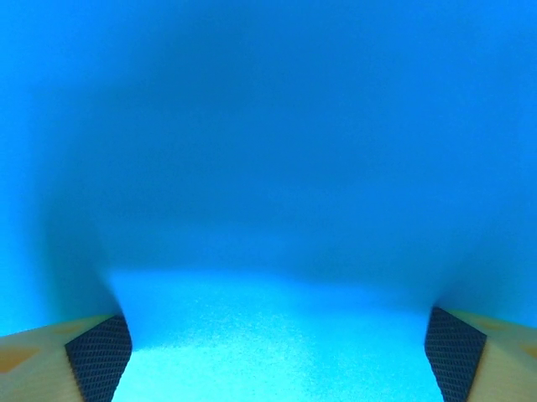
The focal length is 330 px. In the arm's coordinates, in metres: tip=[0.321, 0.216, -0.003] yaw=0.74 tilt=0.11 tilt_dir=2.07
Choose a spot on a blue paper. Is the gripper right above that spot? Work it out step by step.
Blue paper: pixel (268, 167)
Spot straight below the gripper: (274, 326)
Gap right in the picture ≈ -0.002 m
Gap up in the picture ≈ 0.049 m
Picture right, in the arm's axes = (cos(yaw), sin(yaw)) = (cos(0.74), sin(0.74)) = (0.738, 0.674)
Picture up, in the arm's axes = (-sin(yaw), cos(yaw)) = (-0.674, 0.738)
Move = gap right × picture right + gap up × picture up = -0.002 × (0.738, 0.674) + 0.049 × (-0.674, 0.738) = (-0.035, 0.035) m
Target = tip + move = (0.321, 0.216) + (-0.035, 0.035) = (0.286, 0.251) m
Length of the move = √((-0.035)² + 0.035²) = 0.049 m
Lined up (within 0.02 m)? 0.049 ≥ 0.02, so no
